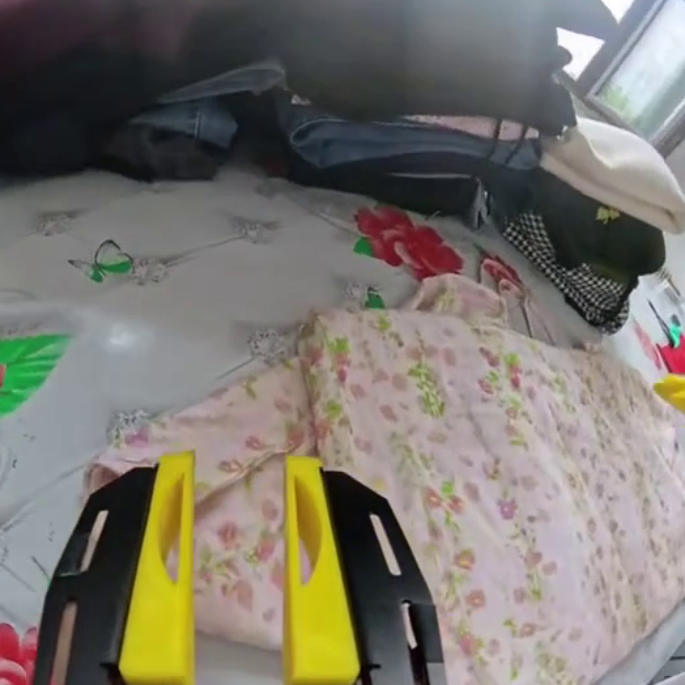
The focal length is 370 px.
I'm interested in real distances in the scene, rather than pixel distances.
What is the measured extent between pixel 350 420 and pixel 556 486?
0.782 feet

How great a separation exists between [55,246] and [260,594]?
31.9 cm

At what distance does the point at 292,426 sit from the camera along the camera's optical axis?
0.794 ft

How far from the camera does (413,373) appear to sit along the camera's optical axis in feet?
0.993

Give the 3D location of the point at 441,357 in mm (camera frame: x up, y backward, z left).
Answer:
(-10, -333, -88)

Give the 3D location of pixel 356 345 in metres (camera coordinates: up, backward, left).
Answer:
(-0.002, -0.279, -0.010)

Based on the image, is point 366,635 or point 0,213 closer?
point 366,635

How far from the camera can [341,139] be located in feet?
1.221

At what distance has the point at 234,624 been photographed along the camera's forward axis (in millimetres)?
152

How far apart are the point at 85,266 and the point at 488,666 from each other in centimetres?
44.0

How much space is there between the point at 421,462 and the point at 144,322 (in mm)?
224

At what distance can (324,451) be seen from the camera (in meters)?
0.236

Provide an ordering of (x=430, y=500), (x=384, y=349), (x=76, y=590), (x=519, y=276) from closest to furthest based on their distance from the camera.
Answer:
(x=76, y=590) < (x=430, y=500) < (x=384, y=349) < (x=519, y=276)

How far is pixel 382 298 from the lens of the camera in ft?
1.203

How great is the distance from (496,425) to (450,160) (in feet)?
1.052

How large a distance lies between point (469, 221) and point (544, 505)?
0.403m

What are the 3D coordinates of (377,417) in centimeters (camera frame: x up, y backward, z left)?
(-5.0, -25.2, -2.5)

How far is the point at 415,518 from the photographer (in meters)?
0.217

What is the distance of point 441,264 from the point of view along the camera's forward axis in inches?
18.05

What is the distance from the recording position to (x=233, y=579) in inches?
6.58

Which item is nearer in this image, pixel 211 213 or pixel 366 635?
pixel 366 635

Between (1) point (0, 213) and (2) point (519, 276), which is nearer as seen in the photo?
(1) point (0, 213)

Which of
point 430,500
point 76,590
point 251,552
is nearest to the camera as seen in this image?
point 76,590
